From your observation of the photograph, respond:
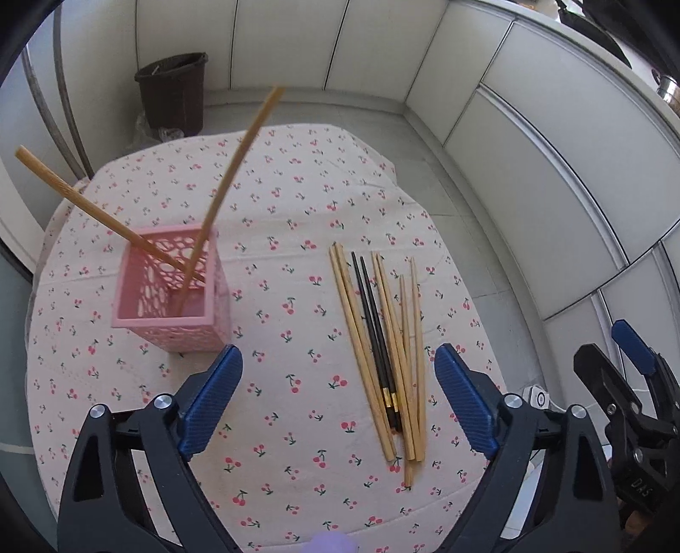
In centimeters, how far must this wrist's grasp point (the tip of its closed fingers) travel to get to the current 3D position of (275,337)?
13.2

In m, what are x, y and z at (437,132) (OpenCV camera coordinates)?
(0.396, -0.593, 0.903)

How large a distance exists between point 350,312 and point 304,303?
48 mm

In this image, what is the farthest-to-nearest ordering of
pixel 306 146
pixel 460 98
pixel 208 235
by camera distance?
pixel 460 98, pixel 306 146, pixel 208 235

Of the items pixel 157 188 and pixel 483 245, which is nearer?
pixel 157 188

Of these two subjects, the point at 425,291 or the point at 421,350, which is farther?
the point at 425,291

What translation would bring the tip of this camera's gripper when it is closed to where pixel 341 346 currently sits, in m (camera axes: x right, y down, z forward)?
(0.001, 0.033, 0.124)

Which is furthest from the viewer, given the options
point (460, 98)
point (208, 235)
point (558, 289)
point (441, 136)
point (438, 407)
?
point (441, 136)

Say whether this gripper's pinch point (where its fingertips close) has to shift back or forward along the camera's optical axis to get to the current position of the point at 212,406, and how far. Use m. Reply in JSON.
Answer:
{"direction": "back", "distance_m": 0.055}

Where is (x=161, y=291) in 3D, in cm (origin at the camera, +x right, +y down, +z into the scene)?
(-16.8, 1.3, 20.5)

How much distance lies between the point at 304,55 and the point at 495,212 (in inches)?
36.62

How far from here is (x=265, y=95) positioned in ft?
2.934

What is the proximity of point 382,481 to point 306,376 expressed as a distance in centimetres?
13.2

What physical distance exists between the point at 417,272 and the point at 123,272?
310 mm

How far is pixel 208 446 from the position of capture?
17.7 centimetres

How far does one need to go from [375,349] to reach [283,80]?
1.102 m

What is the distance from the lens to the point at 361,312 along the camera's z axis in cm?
28.0

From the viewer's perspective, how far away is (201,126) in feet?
2.482

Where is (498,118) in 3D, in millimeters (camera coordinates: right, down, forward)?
(500, -503, 604)

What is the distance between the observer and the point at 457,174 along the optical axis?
0.884 meters

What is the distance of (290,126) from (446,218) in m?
0.594

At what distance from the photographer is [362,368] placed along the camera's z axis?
24.5 centimetres

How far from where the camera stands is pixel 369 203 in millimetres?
353

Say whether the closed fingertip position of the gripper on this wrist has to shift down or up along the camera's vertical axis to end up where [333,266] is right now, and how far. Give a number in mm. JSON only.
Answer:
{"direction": "up", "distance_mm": 47}

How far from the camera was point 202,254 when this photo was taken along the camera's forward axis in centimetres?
19.3

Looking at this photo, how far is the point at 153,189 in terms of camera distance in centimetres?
28.4

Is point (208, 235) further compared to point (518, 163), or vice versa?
point (518, 163)
